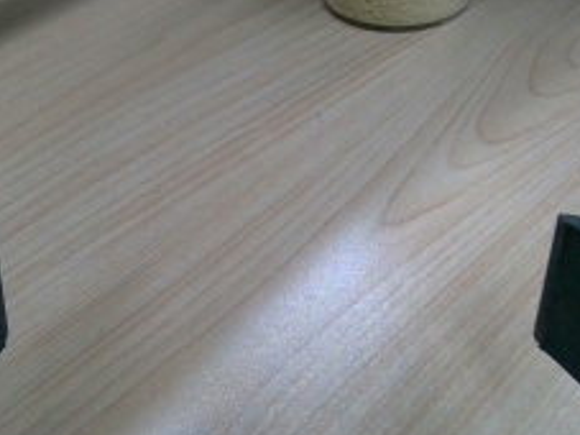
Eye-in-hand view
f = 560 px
How far is the surface at (26, 231) from the surface at (277, 328) (metres)? Leave out the unit.
0.080
Distance of the surface at (290, 111) relative to the surface at (223, 95) (metres)? Leave out the unit.
0.025
What distance separates the surface at (545, 129) from the surface at (282, 275) (metres)? Leave out the unit.
0.095
Estimate depth: the surface at (277, 328). Give it in metres. Leave out the unit.
0.133
If I'm looking through this camera, how far away is the surface at (545, 129) (metres)? Leave out the unit.
0.177
Camera-to-surface at (290, 111) range (metres)? Leave out the unit.
0.186
